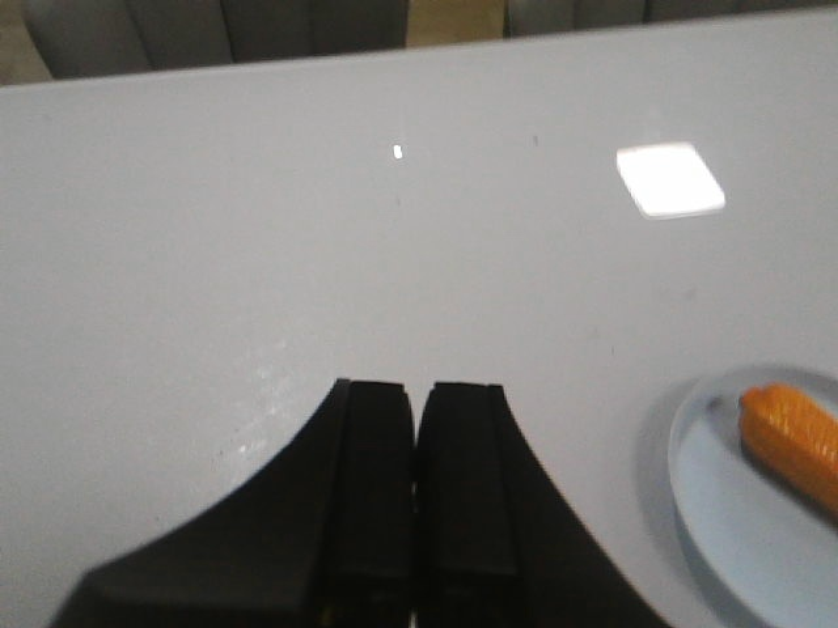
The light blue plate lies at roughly 387 millimetres from the camera.
